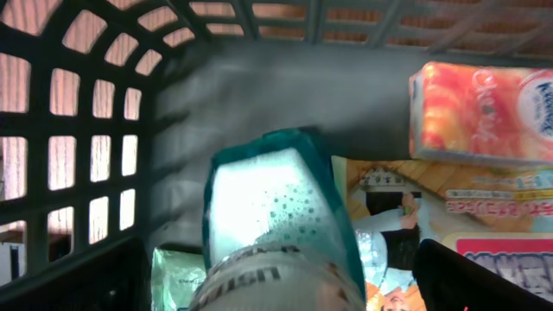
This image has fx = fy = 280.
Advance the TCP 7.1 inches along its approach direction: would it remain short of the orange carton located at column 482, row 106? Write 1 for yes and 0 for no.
0
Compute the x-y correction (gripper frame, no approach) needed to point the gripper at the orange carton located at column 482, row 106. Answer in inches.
Move the gripper 4.4 inches to the right and 1.2 inches up.
